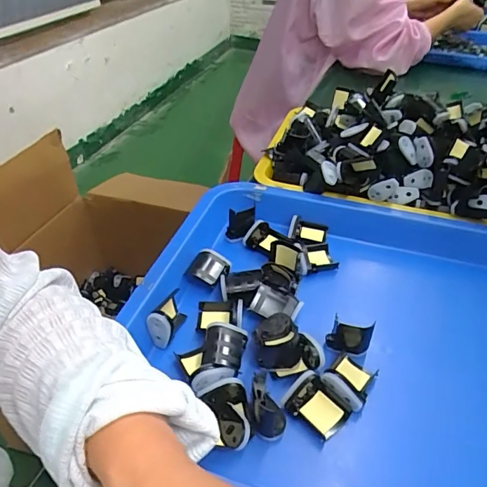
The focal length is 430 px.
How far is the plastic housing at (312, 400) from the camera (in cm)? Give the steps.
Edge pixels: (293, 383), (339, 429)
True span ≈ 4.8 cm
Apparent span = √((339 − 293)² + (429 − 383)²) = 65 px
Depth = focal length × true span ÷ apparent span = 430 × 4.8 ÷ 65 = 31.8 cm
